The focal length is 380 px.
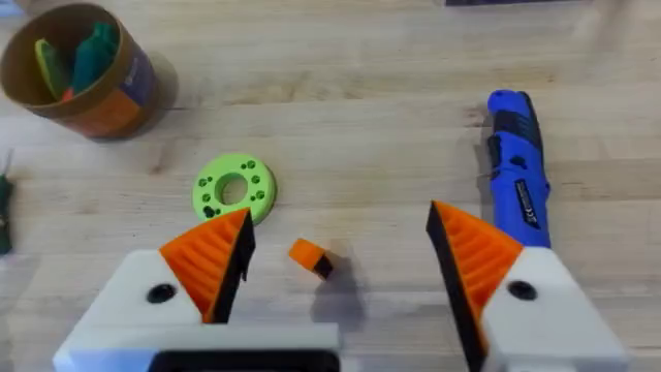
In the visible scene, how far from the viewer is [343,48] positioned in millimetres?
492

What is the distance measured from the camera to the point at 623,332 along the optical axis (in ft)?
1.160

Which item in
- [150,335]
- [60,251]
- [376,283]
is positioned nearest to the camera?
[150,335]

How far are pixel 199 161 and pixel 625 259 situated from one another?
0.470m

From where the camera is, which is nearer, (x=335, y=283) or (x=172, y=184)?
(x=335, y=283)

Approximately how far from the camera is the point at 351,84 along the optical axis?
0.472m

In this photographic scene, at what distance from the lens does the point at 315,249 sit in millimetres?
326

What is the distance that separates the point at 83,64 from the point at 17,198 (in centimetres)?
21.3

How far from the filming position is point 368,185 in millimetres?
426

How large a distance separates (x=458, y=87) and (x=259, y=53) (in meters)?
0.259

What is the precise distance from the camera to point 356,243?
0.406 meters

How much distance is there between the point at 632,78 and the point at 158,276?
1.744 ft

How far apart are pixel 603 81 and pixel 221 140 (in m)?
0.458

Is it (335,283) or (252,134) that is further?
(252,134)

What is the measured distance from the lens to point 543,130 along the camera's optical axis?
0.427 m

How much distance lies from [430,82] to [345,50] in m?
0.117

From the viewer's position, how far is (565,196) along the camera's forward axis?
0.400 metres

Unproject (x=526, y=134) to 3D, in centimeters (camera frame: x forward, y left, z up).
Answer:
(38.8, -19.6, 4.7)

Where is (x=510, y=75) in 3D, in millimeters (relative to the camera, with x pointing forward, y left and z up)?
(454, -211, 126)

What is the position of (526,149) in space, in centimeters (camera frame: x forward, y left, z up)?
(38.2, -19.4, 3.2)

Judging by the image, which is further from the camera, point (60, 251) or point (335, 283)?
point (60, 251)

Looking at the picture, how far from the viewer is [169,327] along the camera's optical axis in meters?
0.104

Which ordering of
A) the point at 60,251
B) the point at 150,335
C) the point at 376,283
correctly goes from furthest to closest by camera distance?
the point at 60,251 → the point at 376,283 → the point at 150,335
